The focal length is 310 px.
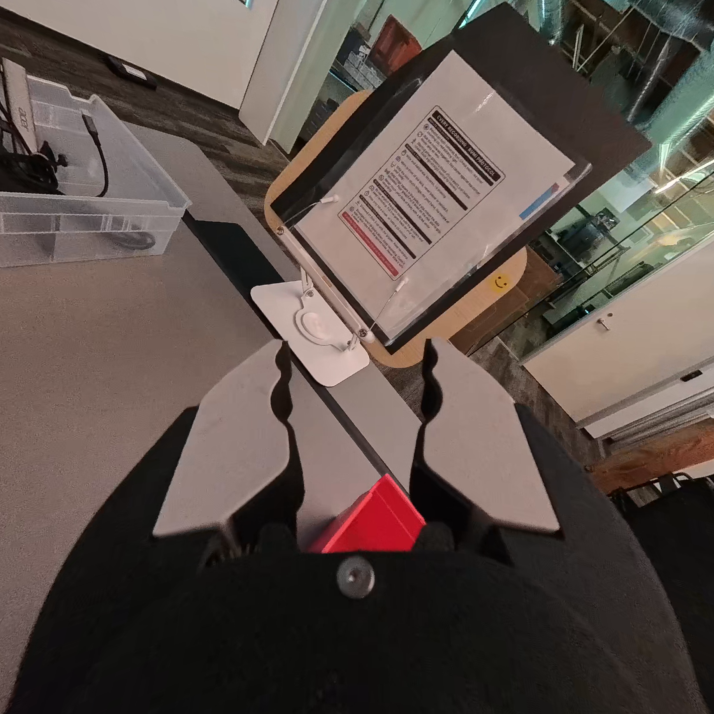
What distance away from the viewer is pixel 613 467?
236.7 centimetres

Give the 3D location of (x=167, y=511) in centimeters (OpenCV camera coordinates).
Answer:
(-3.8, 3.1, 6.4)

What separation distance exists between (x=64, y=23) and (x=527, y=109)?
10.087 ft

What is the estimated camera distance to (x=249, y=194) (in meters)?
2.305

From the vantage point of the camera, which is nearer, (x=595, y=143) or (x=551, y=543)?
(x=551, y=543)

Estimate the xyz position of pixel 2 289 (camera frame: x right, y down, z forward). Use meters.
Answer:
(-0.364, -0.070, 0.327)

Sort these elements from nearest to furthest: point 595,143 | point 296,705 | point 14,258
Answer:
point 296,705 < point 14,258 < point 595,143

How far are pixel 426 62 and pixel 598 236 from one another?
598.9cm

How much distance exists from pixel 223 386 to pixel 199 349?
1.190ft

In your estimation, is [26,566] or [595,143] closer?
[26,566]

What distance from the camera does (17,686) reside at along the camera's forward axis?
0.043 metres

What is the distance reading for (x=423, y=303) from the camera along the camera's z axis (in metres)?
0.415

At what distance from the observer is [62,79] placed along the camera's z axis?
1.798 m

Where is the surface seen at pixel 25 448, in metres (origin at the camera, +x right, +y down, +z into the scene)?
(-0.279, 0.077, 0.267)

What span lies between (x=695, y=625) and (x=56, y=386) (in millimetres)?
1144

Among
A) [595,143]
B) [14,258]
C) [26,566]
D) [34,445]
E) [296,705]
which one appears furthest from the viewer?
[595,143]

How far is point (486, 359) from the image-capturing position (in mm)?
3177

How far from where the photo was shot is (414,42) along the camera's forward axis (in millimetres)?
3094

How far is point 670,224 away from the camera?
3815 mm

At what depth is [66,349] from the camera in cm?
32.9

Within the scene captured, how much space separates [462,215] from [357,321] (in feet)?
0.614

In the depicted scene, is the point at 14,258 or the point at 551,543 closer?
the point at 551,543

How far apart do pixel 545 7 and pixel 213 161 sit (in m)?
4.728
